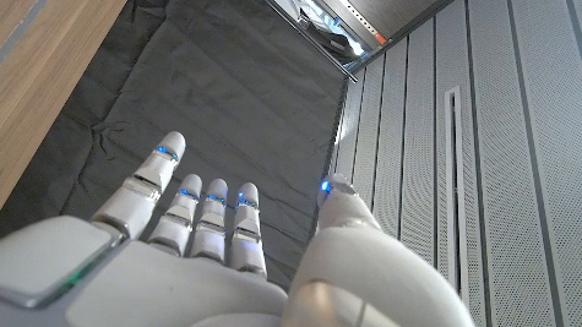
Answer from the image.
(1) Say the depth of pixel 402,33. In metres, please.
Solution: ~2.392 m.
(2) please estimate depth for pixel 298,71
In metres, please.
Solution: ~1.145 m.
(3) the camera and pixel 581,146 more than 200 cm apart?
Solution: No.
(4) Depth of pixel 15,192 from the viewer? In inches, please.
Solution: ~19.1 in.
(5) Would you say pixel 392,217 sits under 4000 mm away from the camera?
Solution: Yes.
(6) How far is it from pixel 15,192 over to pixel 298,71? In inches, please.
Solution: ~37.9 in.
